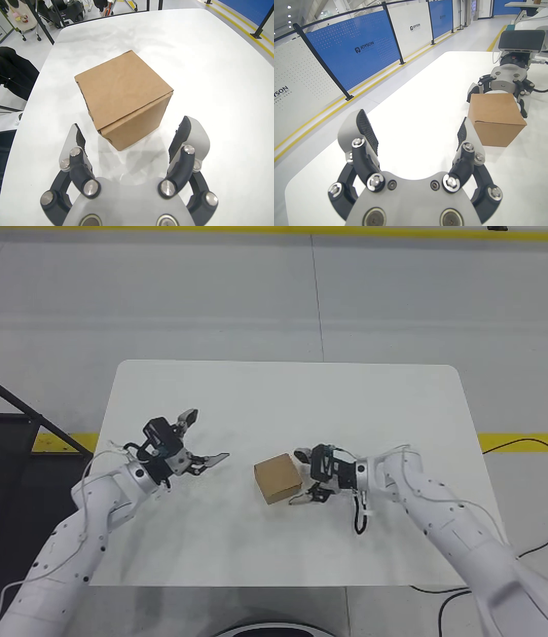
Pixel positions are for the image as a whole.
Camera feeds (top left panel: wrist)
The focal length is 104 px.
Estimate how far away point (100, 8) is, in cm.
148.8
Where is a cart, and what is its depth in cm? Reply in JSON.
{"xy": [68, 10], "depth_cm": 147.5}
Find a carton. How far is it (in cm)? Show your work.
Position in the image: (124, 100)
Opposite edges: (90, 117), (165, 81)
Size in pixels = √((165 - 90)² + (117 - 81)²) = 83 px
Actual size ≈ 8.1 cm
Depth = focal length × actual size / size in pixels = 104 × 8.1 / 83 = 10.1 cm
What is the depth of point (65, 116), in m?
0.201
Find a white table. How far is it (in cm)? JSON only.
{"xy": [214, 64], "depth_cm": 22.9}
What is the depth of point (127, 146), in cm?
15.8
